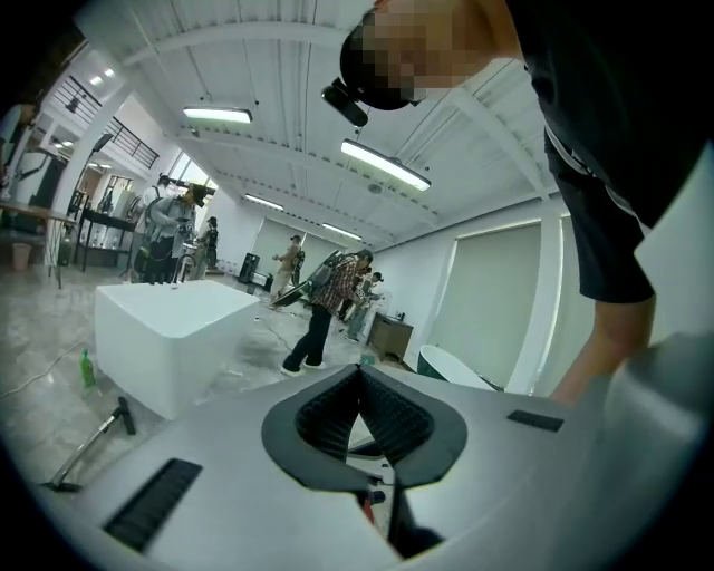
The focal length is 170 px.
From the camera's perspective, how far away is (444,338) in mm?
2517

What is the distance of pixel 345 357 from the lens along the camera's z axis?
101.40 inches

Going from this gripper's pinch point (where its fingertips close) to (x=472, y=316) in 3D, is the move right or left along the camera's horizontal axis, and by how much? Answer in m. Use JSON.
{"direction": "right", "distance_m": 1.683}

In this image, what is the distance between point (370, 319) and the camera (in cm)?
396.3

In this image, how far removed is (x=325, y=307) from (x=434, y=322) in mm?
2132

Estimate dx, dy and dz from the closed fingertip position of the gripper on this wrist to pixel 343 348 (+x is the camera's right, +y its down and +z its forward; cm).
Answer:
(-25.8, 111.6, 282.1)

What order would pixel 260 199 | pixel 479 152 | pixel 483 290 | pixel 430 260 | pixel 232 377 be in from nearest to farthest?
pixel 232 377 → pixel 479 152 → pixel 483 290 → pixel 430 260 → pixel 260 199

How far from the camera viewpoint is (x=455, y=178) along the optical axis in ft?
6.391

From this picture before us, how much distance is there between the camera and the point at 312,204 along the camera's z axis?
14.068 feet

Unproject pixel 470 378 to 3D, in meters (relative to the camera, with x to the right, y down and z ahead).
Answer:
(1.317, 1.105, 1.600)

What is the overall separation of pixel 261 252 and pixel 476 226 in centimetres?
561.2

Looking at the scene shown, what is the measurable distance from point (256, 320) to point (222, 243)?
3.817 meters

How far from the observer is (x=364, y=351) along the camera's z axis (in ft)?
10.206

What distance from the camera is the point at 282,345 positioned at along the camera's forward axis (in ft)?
7.296

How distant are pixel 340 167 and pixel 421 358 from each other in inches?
120.13

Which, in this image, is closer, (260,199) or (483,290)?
(483,290)

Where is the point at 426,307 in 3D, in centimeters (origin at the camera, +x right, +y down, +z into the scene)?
(129.9, 43.6, 299.9)

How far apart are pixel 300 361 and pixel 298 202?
4.104 meters

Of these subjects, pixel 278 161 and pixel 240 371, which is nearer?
pixel 240 371

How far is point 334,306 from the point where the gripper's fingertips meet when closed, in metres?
1.564

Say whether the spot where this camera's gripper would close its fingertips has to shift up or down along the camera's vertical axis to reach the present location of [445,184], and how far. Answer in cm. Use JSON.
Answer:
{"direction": "up", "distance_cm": 153.8}

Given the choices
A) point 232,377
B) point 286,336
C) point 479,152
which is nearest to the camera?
point 232,377

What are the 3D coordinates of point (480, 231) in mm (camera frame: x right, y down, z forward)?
(1987, -848, 2311)

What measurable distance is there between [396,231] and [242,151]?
162.22 inches

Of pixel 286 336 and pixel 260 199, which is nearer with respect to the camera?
pixel 286 336

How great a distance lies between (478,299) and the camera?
216.7 cm

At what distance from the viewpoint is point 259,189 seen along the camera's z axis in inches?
153.61
